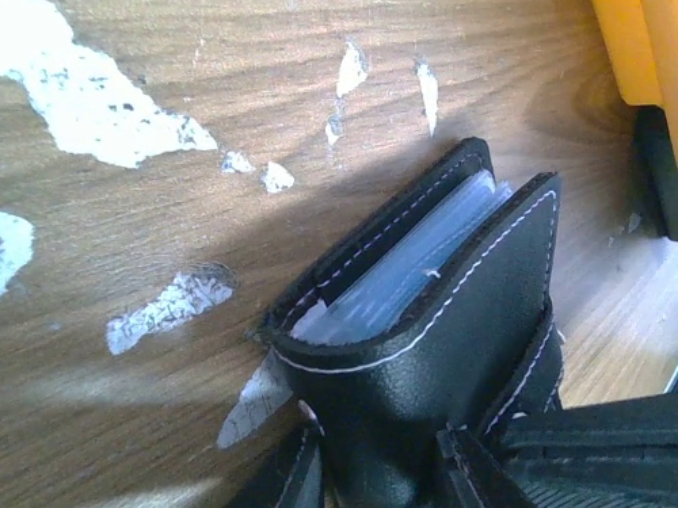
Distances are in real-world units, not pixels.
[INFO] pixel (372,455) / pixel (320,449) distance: 0.9 cm
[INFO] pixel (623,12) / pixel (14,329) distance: 17.5 cm
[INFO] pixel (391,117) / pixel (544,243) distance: 4.2 cm
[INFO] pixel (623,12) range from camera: 15.6 cm
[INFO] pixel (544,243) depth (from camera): 11.0 cm
